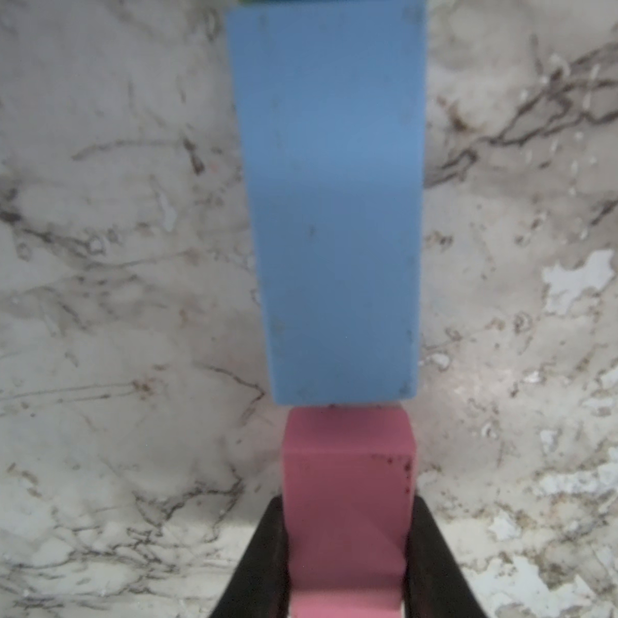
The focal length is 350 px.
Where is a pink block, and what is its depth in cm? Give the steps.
Pixel: (340, 539)
Edge pixels: (284, 512), (411, 512)
Apparent span = 411 - 284 = 127 px
Physical span: about 2.5 cm
Depth = focal length * physical span / apparent span = 350 * 2.5 / 127 = 6.9 cm
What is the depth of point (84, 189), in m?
0.069
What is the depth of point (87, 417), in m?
0.087
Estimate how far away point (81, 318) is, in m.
0.078
